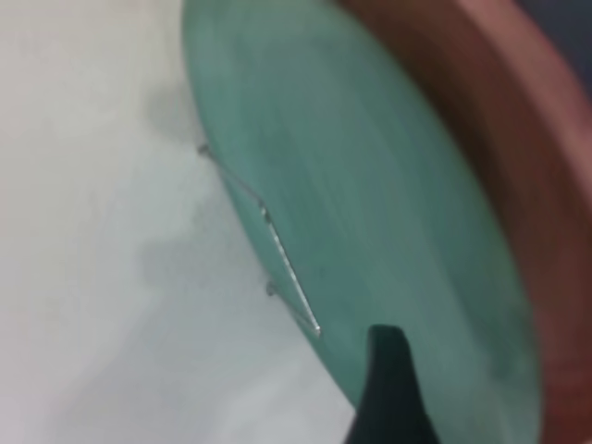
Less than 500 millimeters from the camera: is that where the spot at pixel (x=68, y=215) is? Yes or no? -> yes
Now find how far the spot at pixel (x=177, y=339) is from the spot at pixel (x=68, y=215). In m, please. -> approximately 0.090 meters
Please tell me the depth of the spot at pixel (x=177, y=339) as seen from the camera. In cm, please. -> approximately 31.9 centimeters
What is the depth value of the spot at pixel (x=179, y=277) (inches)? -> approximately 12.3 inches
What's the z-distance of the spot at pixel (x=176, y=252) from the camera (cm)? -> approximately 31.0 centimeters
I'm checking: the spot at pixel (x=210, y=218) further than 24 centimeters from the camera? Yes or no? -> yes
